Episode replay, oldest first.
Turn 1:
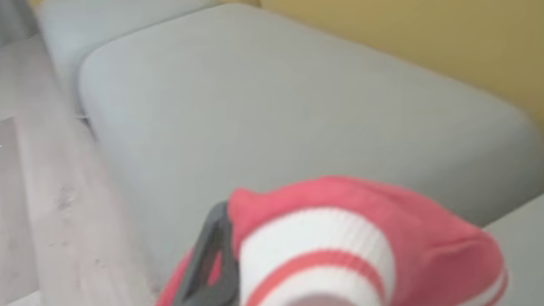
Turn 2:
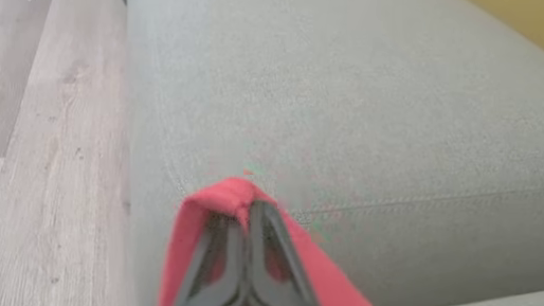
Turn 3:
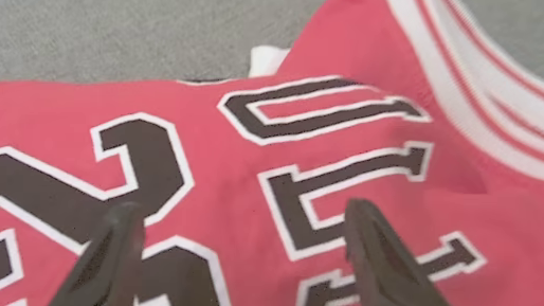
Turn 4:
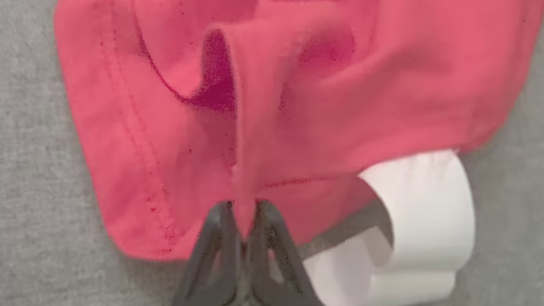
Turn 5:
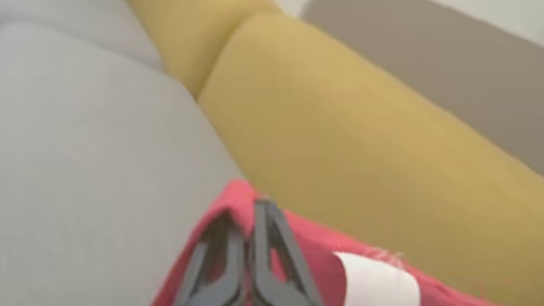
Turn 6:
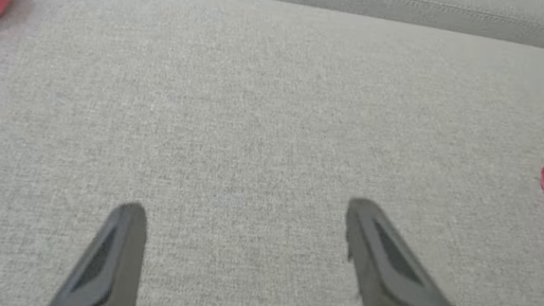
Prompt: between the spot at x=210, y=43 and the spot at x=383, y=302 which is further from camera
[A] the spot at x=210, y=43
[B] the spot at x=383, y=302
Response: A

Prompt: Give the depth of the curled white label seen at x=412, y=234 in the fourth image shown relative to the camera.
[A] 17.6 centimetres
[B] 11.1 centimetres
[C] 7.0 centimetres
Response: B

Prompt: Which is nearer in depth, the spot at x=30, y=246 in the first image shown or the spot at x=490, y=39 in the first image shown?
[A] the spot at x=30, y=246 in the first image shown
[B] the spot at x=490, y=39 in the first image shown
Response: B

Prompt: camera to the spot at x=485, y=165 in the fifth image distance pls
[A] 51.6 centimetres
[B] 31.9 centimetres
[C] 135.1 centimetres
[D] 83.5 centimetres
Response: D

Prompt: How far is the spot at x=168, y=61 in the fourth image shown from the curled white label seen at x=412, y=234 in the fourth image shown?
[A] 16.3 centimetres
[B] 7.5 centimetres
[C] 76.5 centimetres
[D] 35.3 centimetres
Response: B

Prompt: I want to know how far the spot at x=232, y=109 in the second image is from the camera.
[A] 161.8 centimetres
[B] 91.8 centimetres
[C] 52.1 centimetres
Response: C

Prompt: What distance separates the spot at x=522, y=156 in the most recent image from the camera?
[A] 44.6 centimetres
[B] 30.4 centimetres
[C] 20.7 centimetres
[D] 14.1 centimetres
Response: B

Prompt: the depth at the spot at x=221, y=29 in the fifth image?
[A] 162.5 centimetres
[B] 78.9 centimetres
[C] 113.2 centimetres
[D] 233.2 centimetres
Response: A

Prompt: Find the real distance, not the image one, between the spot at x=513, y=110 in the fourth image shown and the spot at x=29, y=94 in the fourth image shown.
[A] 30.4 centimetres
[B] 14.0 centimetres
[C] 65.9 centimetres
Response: B

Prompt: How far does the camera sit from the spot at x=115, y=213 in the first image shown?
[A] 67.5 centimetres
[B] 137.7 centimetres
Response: B

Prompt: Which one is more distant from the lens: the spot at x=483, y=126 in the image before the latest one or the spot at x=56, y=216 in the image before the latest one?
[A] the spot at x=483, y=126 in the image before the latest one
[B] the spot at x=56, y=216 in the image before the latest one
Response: A

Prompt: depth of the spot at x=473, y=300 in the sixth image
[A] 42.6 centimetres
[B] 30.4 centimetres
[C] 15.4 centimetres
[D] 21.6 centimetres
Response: D

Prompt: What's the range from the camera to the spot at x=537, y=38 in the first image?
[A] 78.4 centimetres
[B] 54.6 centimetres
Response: A

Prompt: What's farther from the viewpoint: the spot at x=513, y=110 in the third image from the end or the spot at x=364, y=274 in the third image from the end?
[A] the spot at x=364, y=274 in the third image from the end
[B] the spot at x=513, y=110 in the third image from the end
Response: B

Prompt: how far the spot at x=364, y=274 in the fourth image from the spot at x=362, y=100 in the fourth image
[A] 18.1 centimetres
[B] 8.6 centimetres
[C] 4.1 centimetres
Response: C

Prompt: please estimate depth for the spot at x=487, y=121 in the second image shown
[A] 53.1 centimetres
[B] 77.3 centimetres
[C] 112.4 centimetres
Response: A

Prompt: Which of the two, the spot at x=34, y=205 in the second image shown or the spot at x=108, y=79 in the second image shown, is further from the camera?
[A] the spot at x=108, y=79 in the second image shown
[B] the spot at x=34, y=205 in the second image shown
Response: A

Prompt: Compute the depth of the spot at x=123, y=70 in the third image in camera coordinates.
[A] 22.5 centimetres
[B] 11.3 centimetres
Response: A

